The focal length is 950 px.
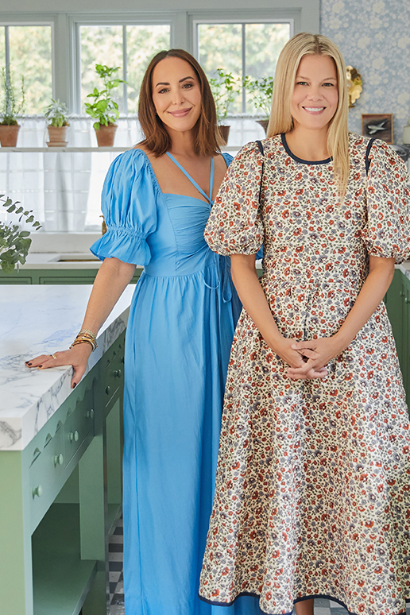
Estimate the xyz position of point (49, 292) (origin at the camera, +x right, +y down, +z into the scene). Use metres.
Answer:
(-0.49, -0.05, 3.05)

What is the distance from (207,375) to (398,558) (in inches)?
24.8

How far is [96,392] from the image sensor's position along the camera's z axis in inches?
96.8

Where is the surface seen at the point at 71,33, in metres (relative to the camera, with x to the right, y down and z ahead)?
(-0.71, -1.46, 5.07)

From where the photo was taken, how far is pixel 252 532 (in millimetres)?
2280

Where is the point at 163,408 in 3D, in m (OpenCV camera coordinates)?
(-0.10, 0.25, 2.38)

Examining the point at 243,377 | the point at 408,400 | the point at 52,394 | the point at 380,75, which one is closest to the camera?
the point at 52,394

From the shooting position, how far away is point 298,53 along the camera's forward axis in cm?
210

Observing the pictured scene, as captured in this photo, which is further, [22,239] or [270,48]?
[270,48]

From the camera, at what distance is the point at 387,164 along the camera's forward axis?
7.04 ft

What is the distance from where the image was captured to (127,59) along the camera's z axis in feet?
16.9

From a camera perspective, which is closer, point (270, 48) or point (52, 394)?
point (52, 394)

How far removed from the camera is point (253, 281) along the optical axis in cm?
218

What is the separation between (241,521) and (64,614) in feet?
1.57

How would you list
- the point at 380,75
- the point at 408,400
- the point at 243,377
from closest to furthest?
the point at 243,377 → the point at 408,400 → the point at 380,75

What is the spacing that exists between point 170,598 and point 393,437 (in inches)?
28.4

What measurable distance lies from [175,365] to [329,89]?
0.77 meters

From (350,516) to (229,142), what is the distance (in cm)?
332

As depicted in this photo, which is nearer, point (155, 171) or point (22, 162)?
point (155, 171)

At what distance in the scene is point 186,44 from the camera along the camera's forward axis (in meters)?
5.07

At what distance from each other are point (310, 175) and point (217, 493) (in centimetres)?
77

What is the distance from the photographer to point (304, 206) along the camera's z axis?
2.13m

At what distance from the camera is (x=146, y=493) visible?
2.41 metres
